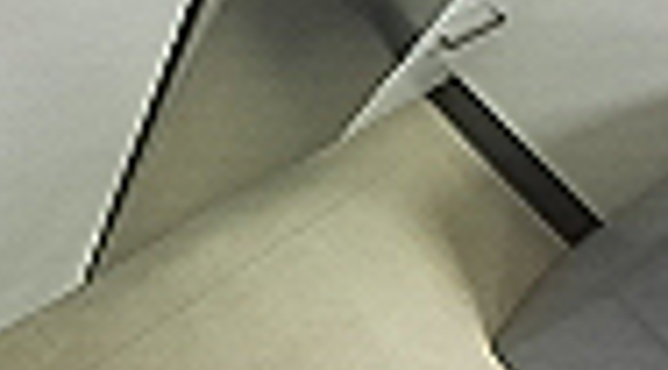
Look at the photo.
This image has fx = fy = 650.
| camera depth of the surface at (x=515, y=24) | 1.56 m |
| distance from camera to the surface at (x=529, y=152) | 1.68 m |
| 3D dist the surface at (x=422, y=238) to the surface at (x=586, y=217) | 0.45 m |
